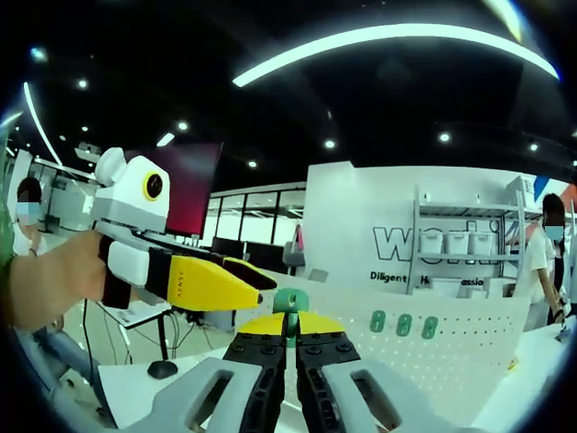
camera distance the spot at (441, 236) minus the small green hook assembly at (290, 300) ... 1.47m
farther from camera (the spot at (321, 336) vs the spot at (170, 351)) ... The spot at (170, 351)
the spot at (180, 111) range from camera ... 2.33m
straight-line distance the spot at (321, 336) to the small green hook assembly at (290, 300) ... 0.05m
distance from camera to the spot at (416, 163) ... 2.37m
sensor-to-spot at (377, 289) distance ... 2.34m
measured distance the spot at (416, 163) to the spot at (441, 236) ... 1.30m
